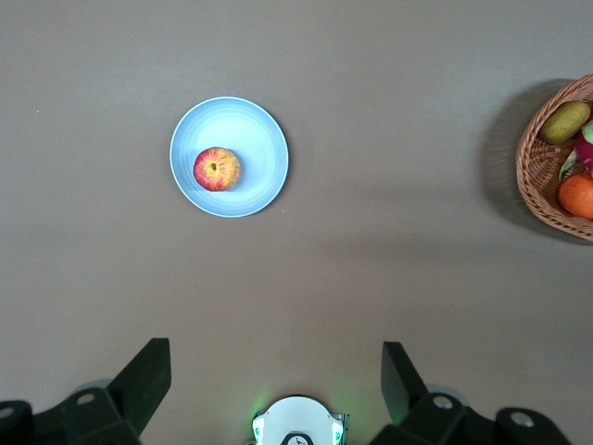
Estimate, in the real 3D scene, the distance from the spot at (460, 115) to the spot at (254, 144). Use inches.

Around 13.8 inches, point to point.

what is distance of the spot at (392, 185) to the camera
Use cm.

I'd say 62.7 centimeters.

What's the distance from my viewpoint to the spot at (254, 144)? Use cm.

61.2 centimeters from the camera.

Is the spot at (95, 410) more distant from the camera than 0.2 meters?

nope

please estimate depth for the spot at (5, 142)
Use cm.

62.4 centimeters from the camera.

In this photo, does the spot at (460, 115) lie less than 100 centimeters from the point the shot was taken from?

yep

